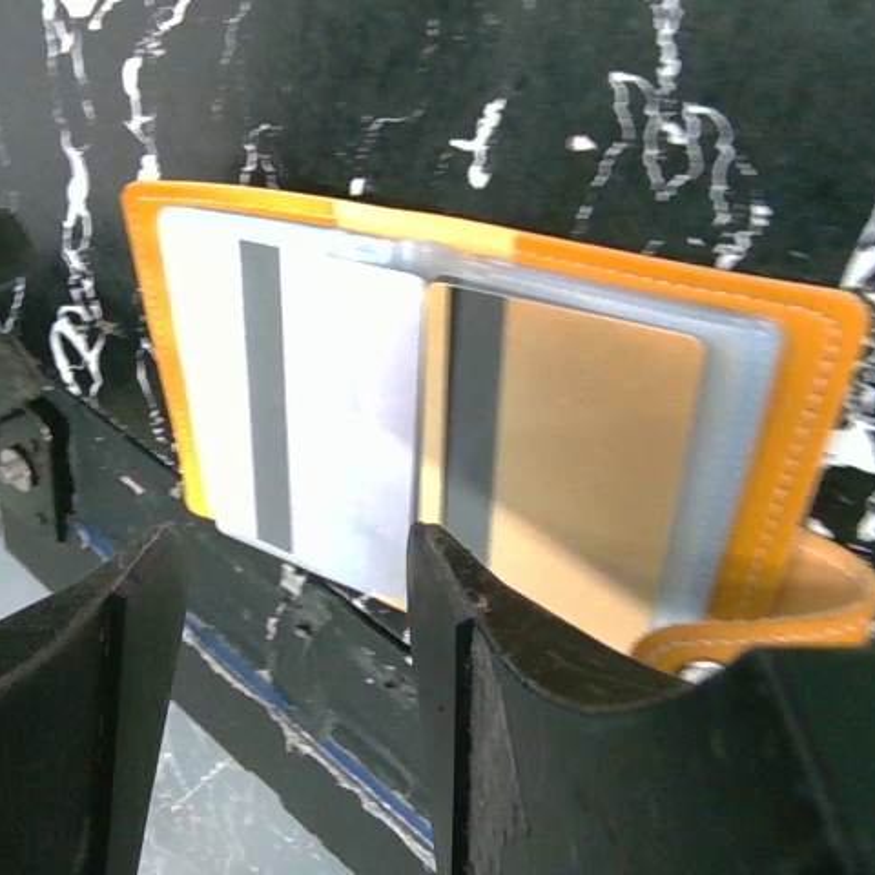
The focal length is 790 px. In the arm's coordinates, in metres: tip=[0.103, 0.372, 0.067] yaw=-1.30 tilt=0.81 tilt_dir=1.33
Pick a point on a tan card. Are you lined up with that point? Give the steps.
Tan card: pixel (598, 456)
Going straight down, the gripper lands at: (418, 459)
Offset right in the picture: about 0.039 m
Offset up in the picture: about 0.015 m
Picture right, in the arm's axes = (cos(yaw), sin(yaw)) = (cos(-1.30), sin(-1.30)) = (0.267, -0.964)
Picture up, in the arm's axes = (-sin(yaw), cos(yaw)) = (0.964, 0.267)
Move = offset right * picture right + offset up * picture up = 0.039 * (0.267, -0.964) + 0.015 * (0.964, 0.267) = (0.025, -0.034) m
New position = tip + move = (0.103, 0.372) + (0.025, -0.034) = (0.128, 0.338) m
Length of the move = sqrt(0.025^2 + (-0.034)^2) = 0.042 m
Lined up (within 0.02 m)? 0.042 >= 0.02, so no
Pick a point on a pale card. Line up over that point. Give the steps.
Pale card: pixel (307, 401)
Going straight down, the gripper lands at: (418, 459)
Offset right in the picture: about -0.031 m
Offset up in the picture: about 0.004 m
Picture right, in the arm's axes = (cos(yaw), sin(yaw)) = (cos(-1.30), sin(-1.30)) = (0.267, -0.964)
Picture up, in the arm's axes = (-sin(yaw), cos(yaw)) = (0.964, 0.267)
Move = offset right * picture right + offset up * picture up = -0.031 * (0.267, -0.964) + 0.004 * (0.964, 0.267) = (-0.004, 0.031) m
New position = tip + move = (0.103, 0.372) + (-0.004, 0.031) = (0.099, 0.403) m
Length of the move = sqrt((-0.004)^2 + 0.031^2) = 0.031 m
Lined up already (within 0.02 m)? 0.031 >= 0.02, so no
